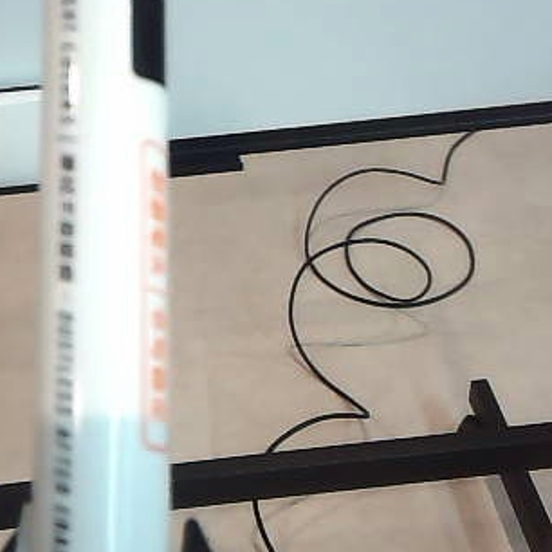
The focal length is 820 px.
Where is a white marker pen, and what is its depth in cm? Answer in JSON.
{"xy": [100, 509], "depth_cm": 8.0}
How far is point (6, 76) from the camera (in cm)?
49.5
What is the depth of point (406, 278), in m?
1.411
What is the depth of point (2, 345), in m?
1.386
